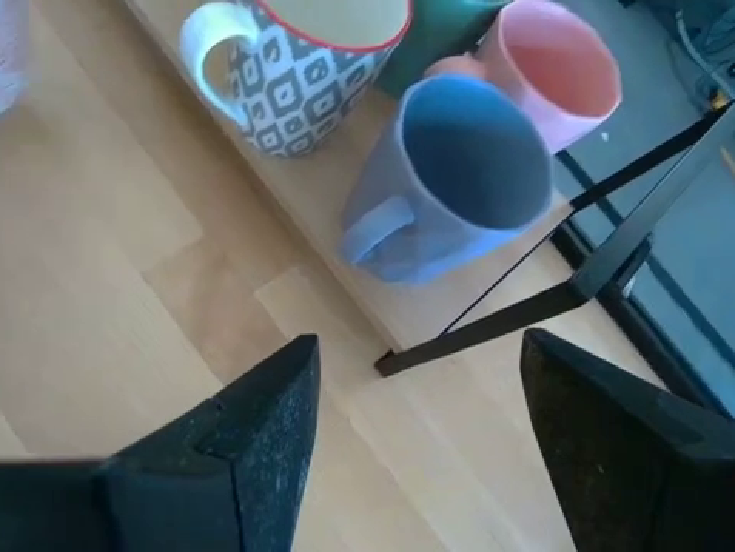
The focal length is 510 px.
Quick one: gripper-relative move to the grey-blue mug at <455, 173>, all three components? Round it.
Right by 0.03 meters, up by 0.01 meters and forward by 0.19 meters.
